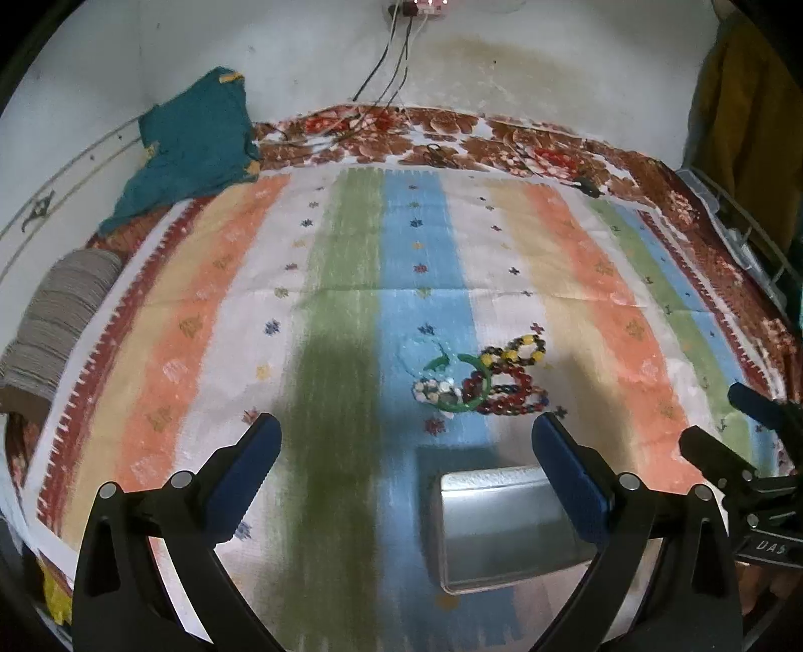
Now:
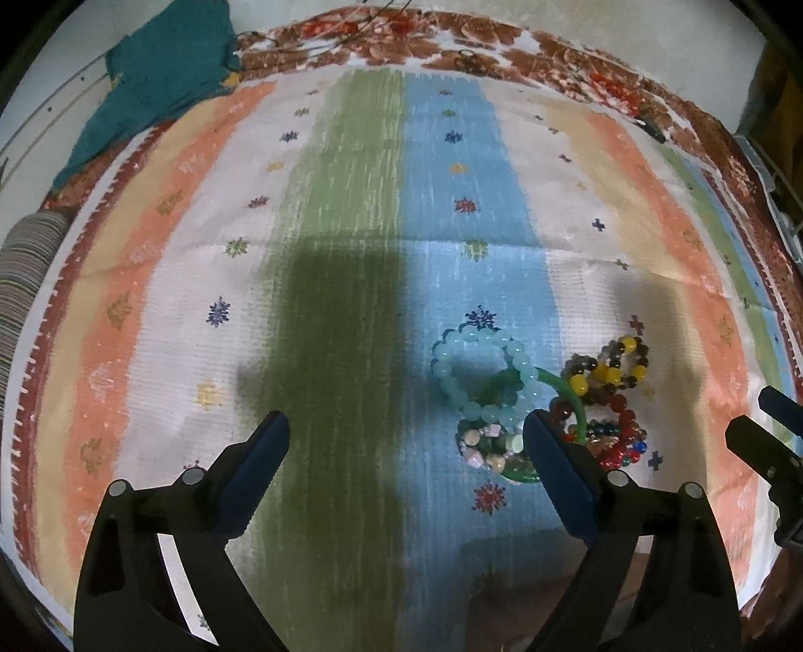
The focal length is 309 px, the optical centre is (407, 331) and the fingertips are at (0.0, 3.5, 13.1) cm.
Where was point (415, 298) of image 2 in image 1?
[387, 320]
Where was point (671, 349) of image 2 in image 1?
[569, 342]
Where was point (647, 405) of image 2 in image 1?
[547, 376]
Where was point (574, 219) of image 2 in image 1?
[494, 269]
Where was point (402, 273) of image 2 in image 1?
[380, 307]
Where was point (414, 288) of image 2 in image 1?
[386, 314]
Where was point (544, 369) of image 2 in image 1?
[466, 355]
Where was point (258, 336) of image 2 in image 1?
[297, 339]
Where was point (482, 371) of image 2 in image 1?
[426, 357]
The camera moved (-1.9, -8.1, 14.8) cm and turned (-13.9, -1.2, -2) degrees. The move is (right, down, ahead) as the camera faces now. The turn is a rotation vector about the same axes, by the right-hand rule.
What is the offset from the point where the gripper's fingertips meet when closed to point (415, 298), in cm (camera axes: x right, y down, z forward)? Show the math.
In image 1: (387, 320)
Lens distortion: small
With the camera's turn undone = (387, 320) rotated by (13.9, 1.2, 2) degrees = (395, 242)
Parallax in y = 242 - 298 = -56 px
Pixels from centre = 242 - 331 = -89 px
Depth = (focal length * move down - pixels from centre * move ahead) / parallax = (309 * (-8.1) - (-89) * 14.8) / (-56) = (-2502.9 - (-1317.2)) / (-56) = -1185.7 / (-56) = 21.2 cm
Right of the camera = (x - centre x) * depth / focal length = (415 - 407) * 21.2 / 309 = 0.5 cm
Down from the camera = (y - centre y) * depth / focal length = (298 - 331) * 21.2 / 309 = -2.3 cm
From the fingertips = (right, down, depth) - fingertips = (0.5, -2.3, 21.2) - (0.0, 3.5, 13.1) = (0.5, -5.8, 8.1) cm
Between the fingers? no
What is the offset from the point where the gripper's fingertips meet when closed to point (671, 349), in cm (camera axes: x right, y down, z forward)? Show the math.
In image 1: (569, 342)
Lens distortion: too large to triangulate
Estimated depth ≈ 20.3 cm
Right of the camera ≈ 23.9 cm
Down from the camera ≈ 1.7 cm
From the fingertips = (right, down, depth) - fingertips = (23.9, 1.7, 20.3) - (0.0, 3.5, 13.1) = (23.9, -1.8, 7.2) cm
Between the fingers? no
